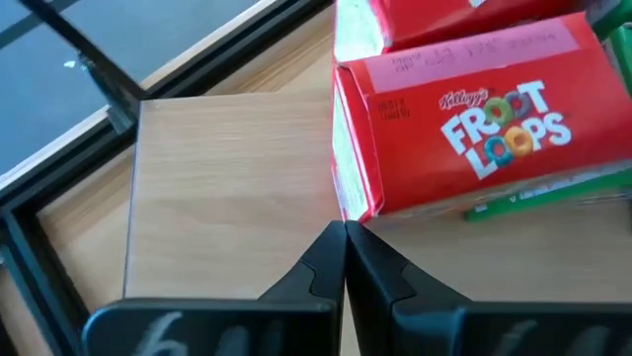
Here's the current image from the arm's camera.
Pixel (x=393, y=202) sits 77 mm from the camera.
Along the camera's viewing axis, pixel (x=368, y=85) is 80 mm out.
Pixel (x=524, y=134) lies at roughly 76 mm from the camera.
